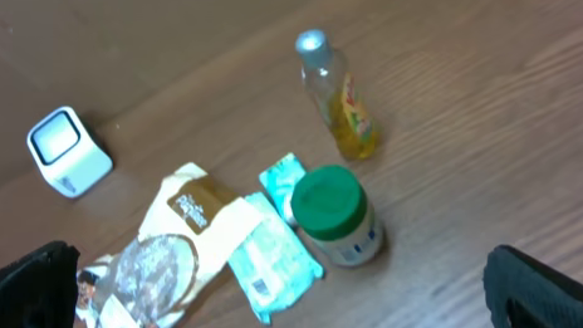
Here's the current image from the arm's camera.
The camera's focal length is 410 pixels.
sideways and up-down TCP shift to the teal packet located at x=275, y=268 (centimeters; positive means right and up): -1.6, -23.6
jaw tips to the teal packet located at x=275, y=268 forward along the gripper's axis (centimeters): 23.4
the jar located at x=332, y=206 side relative to gripper (left/right): right
